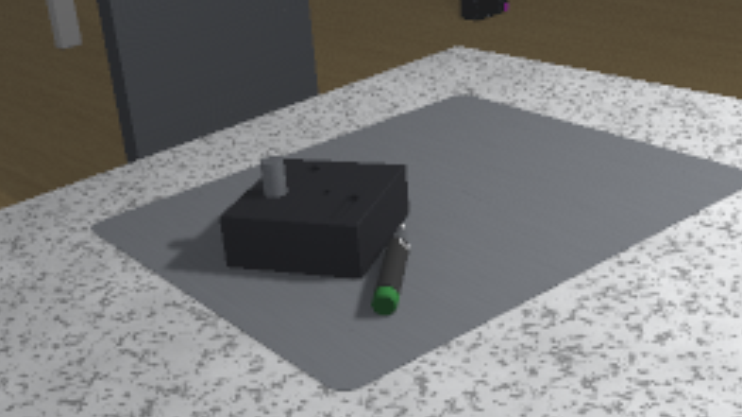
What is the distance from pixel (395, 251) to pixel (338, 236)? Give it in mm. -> 34
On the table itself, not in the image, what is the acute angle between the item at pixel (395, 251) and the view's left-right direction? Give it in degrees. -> 83
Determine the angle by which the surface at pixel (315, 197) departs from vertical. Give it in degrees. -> 90
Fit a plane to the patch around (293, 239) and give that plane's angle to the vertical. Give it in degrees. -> 0
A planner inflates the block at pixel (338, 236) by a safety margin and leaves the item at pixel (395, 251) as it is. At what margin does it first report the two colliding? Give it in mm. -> 6
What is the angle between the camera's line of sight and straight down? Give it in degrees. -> 66
